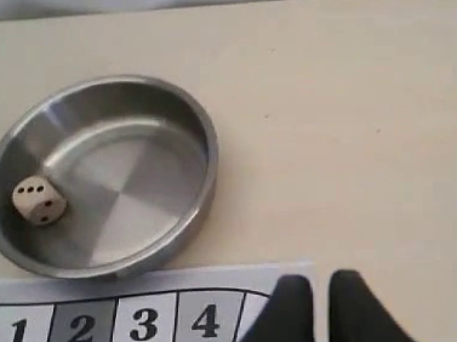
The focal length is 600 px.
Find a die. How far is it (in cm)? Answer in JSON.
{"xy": [36, 200], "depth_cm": 45.6}
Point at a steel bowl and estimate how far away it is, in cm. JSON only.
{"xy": [125, 146], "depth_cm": 51.1}
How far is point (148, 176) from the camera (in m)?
0.493
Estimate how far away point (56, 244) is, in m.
0.467
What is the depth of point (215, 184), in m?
0.480
